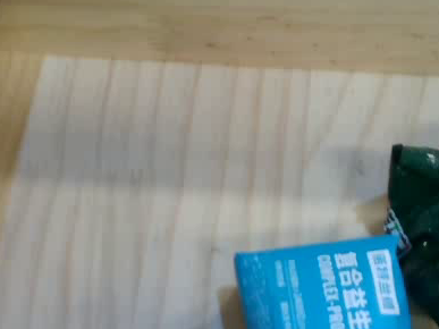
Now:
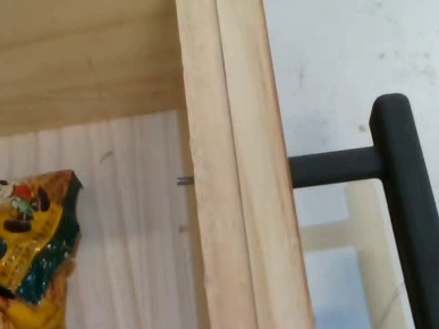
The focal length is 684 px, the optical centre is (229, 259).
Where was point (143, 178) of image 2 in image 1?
out of view
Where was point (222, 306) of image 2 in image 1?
out of view
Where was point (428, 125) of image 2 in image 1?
out of view
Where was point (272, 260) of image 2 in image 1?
out of view
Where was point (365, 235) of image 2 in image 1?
out of view
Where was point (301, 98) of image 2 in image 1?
out of view
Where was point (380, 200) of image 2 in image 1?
out of view
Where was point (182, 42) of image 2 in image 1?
out of view
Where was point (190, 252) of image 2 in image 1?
out of view
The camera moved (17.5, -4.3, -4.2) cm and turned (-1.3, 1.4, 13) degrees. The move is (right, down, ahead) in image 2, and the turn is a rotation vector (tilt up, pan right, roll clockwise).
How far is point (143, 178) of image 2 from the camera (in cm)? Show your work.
In image 1: out of view, so can't triangulate
Estimated depth ~ 32.2 cm
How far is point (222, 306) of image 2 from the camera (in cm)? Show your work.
In image 1: out of view, so can't triangulate
Estimated depth ~ 19.8 cm
